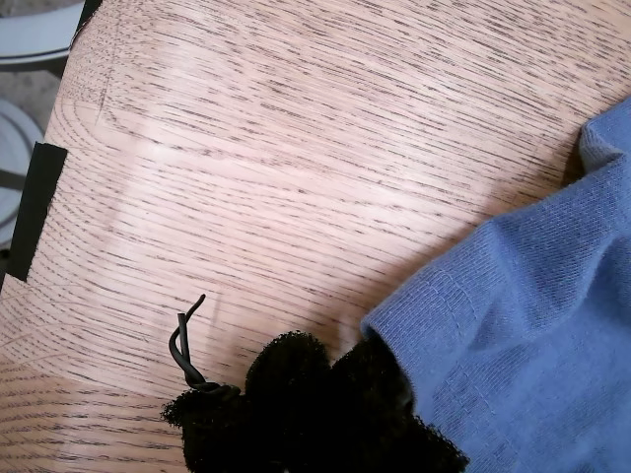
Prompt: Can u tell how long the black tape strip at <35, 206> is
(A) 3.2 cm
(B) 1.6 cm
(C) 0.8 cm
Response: A

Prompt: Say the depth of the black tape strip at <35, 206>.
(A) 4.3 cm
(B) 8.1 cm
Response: B

